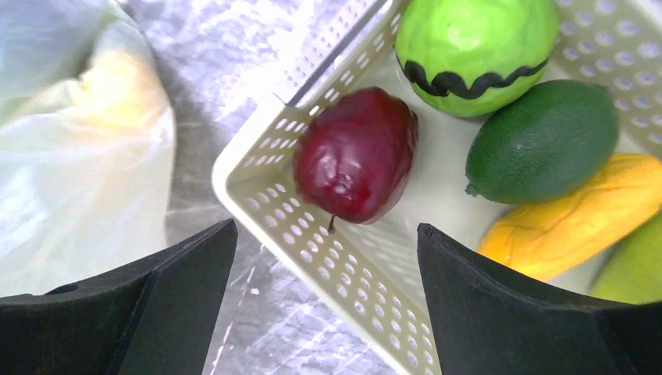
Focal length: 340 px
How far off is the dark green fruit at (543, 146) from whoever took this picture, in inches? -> 7.1 in.
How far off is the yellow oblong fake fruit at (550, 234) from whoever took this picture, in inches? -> 7.8 in.
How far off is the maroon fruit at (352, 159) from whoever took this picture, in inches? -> 7.5 in.
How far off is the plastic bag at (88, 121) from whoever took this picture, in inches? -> 7.8 in.
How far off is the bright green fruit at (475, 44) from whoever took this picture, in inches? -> 6.2 in.
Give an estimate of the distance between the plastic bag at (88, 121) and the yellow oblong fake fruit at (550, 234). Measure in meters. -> 0.281 m.
